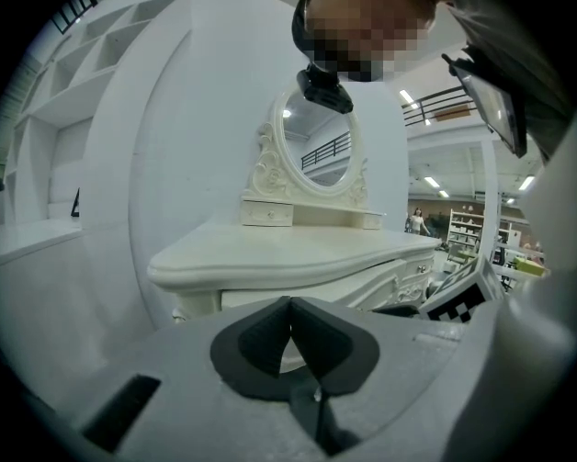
**Question:** Give the depth of the small drawer box seen at [266, 212] relative to the camera. I need it in centimetres.
**Answer:** It's about 42.9 centimetres away.

**Question:** Report the depth difference of the point at [405, 167] with respect to the point at [325, 309]. I need it in centimetres.
**Answer:** Depth difference is 86.4 centimetres.

**Question:** What's the range from the camera to the point at [300, 227]? I need it in centimetres.
**Answer:** The point at [300, 227] sits about 49.8 centimetres away.

**Question:** Tell me the distance from the viewpoint to the point at [250, 290]. I need it in centimetres.
**Answer:** 15.1 centimetres or so.

**Question:** Depth to the point at [171, 184], please. I need it in centimetres.
**Answer:** Maybe 41.9 centimetres.

